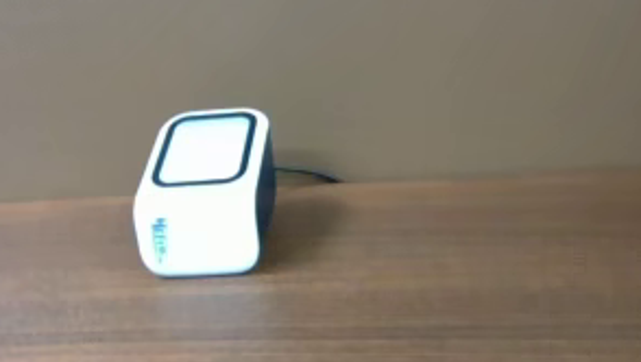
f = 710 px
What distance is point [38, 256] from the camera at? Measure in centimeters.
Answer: About 59.1 centimeters
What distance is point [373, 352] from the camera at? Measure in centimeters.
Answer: About 41.3 centimeters
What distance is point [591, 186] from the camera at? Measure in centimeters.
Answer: About 57.7 centimeters
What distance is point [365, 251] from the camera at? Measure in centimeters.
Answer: About 52.6 centimeters
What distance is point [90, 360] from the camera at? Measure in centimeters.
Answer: About 44.7 centimeters
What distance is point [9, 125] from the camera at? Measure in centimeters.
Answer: About 67.8 centimeters
